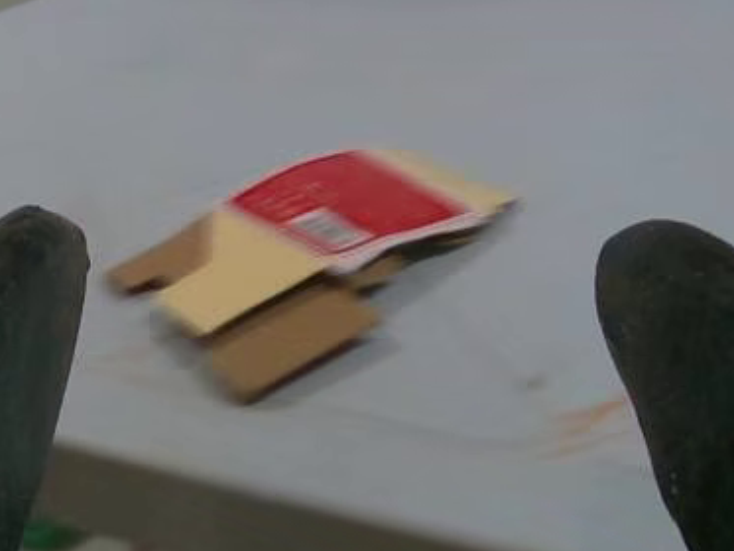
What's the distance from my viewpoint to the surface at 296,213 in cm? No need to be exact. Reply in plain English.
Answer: The surface at 296,213 appears at a camera distance of 34 centimeters.
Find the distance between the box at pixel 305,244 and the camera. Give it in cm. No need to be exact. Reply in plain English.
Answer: Along the camera's viewing axis, the box at pixel 305,244 is 32 centimeters out.
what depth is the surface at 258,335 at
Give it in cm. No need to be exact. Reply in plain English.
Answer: The surface at 258,335 is at a depth of 28 centimeters.
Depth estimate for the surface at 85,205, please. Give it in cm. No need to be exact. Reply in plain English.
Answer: The camera depth at the surface at 85,205 is 39 centimeters.
